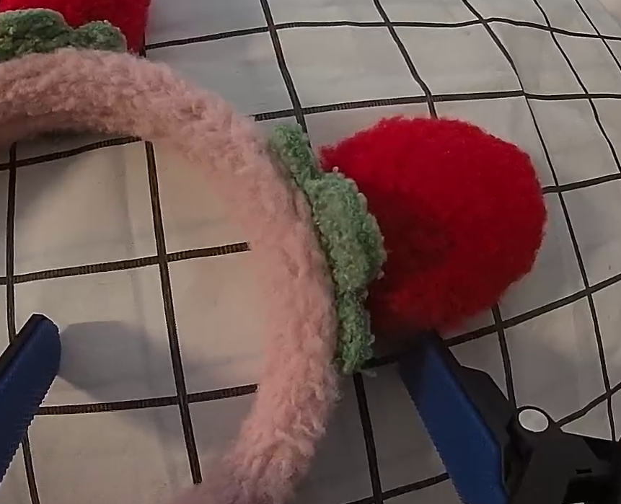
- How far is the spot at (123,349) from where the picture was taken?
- 10.8 cm
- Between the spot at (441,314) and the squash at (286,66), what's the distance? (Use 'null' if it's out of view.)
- null
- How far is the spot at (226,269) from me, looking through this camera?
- 11.8 cm
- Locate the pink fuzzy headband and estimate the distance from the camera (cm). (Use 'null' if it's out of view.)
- (96,125), 11.0 cm
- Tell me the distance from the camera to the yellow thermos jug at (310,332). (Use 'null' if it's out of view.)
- null
